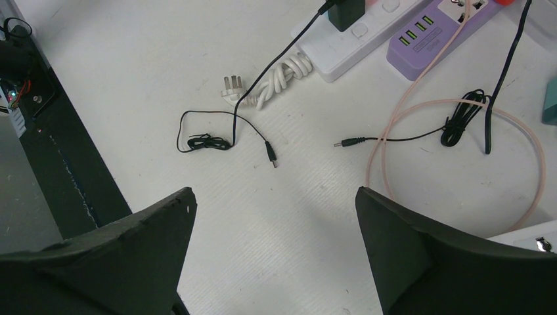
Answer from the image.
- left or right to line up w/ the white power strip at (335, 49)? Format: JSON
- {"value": "right"}
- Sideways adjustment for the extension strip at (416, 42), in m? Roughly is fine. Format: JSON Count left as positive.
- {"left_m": -0.15}
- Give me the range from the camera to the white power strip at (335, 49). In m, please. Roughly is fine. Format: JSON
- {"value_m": 0.32}
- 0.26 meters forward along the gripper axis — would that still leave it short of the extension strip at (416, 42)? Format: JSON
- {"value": false}
